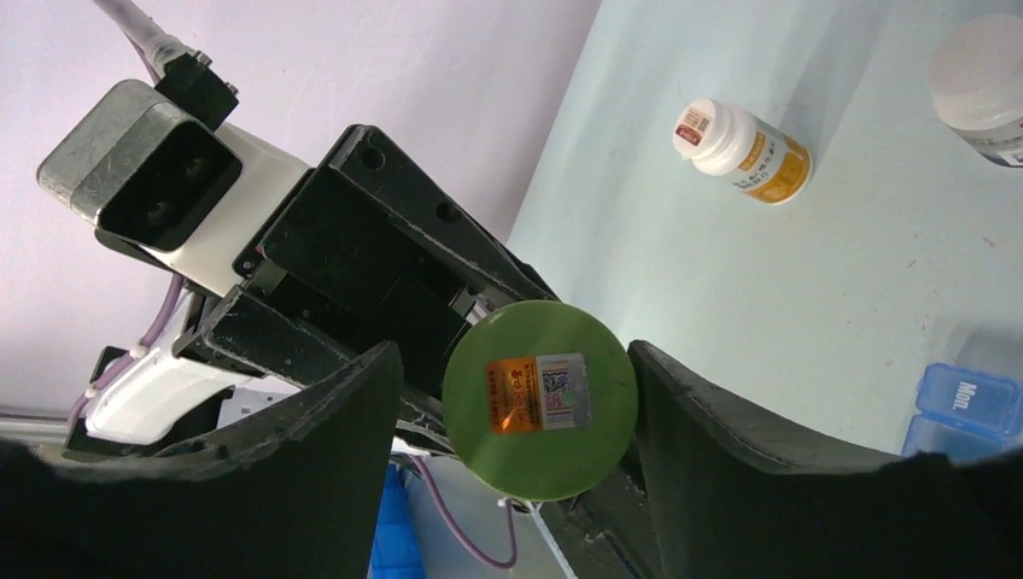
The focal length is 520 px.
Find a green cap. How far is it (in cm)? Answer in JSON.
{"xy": [542, 401], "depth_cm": 12.7}
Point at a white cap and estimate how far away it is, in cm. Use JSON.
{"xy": [975, 71], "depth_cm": 23.6}
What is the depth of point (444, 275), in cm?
23.2
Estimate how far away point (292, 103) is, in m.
0.653
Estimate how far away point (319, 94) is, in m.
0.661
